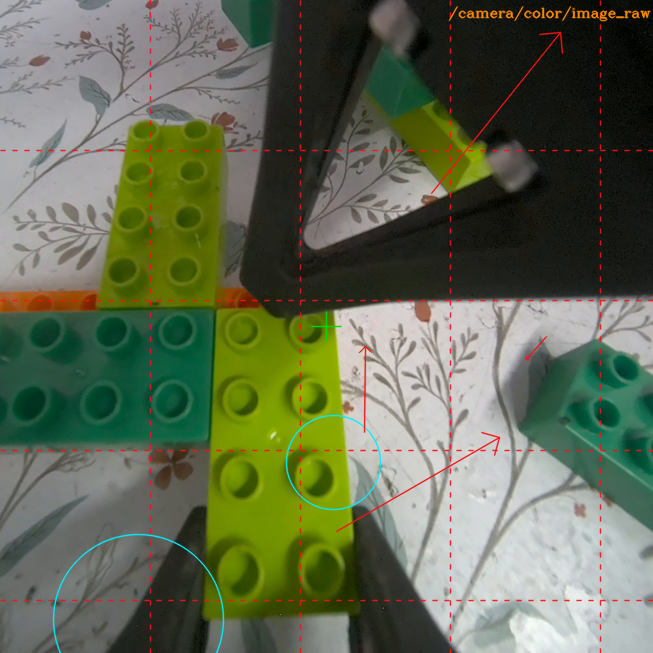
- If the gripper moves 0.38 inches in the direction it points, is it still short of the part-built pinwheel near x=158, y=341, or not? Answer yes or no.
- Yes.
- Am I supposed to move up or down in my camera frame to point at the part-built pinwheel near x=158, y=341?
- Up.
